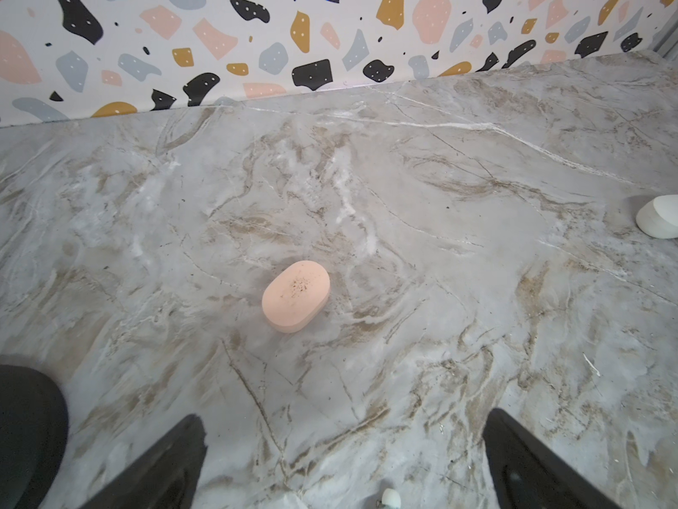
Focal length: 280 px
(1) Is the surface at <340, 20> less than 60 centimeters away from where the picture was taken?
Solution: yes
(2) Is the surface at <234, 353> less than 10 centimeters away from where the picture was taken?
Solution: no
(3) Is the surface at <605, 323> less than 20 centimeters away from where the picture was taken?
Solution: no
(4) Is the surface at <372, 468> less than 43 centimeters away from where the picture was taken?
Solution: yes
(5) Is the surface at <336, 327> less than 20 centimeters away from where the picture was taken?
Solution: no
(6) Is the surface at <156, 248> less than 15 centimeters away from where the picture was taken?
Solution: no
